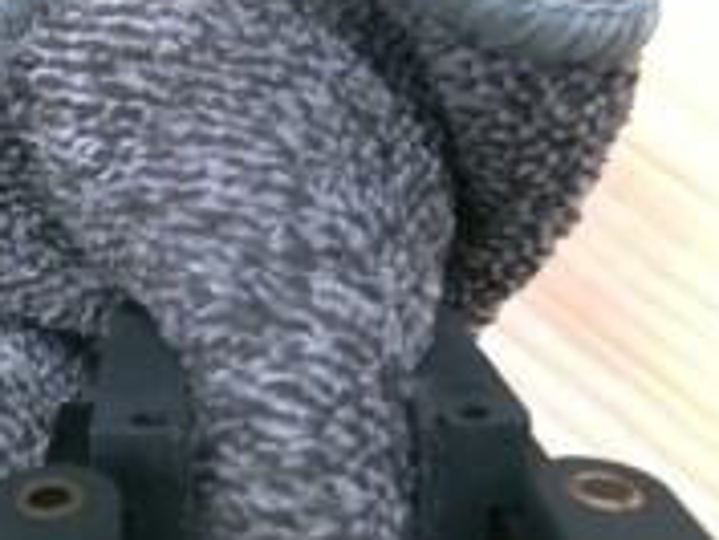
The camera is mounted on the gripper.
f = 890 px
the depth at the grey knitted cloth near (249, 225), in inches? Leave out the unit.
3.0

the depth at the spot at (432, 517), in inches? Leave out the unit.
2.9

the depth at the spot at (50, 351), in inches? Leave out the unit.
3.4

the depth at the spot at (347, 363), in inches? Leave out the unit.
2.9

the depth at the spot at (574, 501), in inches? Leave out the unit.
2.8

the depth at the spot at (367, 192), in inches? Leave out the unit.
3.1

